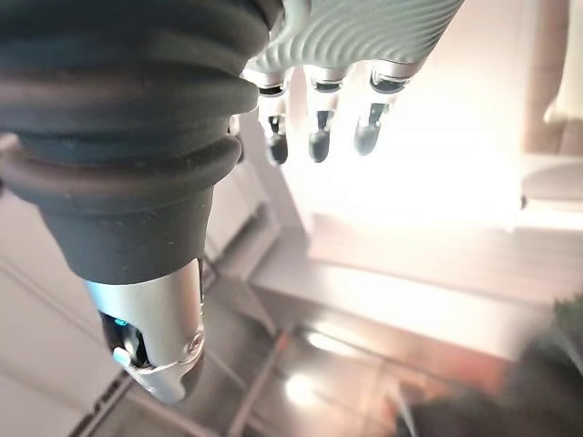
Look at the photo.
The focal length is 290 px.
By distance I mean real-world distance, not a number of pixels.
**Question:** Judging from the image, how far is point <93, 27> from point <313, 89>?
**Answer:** 4.2 inches.

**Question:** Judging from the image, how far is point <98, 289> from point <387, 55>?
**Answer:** 3.8 inches.

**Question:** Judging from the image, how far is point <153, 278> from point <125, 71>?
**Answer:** 1.5 inches.

